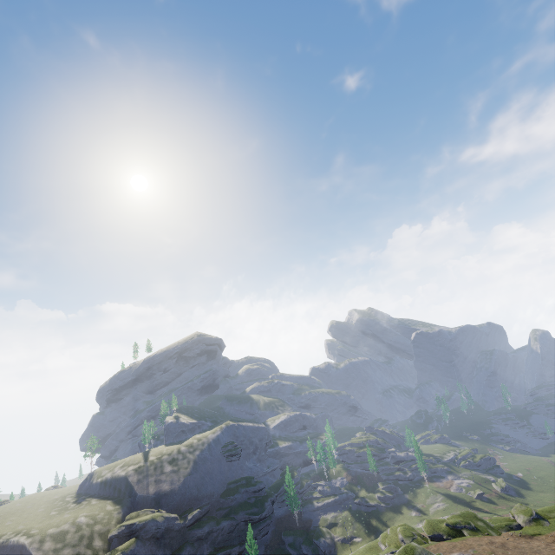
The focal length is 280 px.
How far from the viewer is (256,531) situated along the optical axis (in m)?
78.9

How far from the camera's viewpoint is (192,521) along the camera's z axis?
7406 centimetres

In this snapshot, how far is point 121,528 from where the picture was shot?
6725 cm

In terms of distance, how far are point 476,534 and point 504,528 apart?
590 cm

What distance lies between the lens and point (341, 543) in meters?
77.6

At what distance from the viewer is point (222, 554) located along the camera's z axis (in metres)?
71.5

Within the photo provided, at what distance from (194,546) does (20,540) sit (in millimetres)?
40091

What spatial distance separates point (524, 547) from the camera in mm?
38750

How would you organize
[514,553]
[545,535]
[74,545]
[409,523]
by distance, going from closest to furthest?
[514,553], [545,535], [74,545], [409,523]

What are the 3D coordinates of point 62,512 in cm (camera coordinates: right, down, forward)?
(-5941, 6493, 7681)

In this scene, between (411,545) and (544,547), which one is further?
(544,547)

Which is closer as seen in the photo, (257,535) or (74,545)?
(74,545)

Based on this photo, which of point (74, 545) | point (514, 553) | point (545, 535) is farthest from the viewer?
point (74, 545)

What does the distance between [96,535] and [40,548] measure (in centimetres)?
1099

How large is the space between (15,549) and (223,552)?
48125mm

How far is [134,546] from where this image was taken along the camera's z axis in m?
63.3

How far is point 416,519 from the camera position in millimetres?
77688

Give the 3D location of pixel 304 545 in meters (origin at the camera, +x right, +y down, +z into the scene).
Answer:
(7.61, 74.78, 77.31)

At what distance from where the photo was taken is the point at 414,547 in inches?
1168

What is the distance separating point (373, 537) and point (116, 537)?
66.6 meters

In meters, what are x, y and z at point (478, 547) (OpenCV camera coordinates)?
(28.35, 38.15, 39.19)

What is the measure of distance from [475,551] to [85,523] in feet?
281

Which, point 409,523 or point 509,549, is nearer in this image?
point 509,549
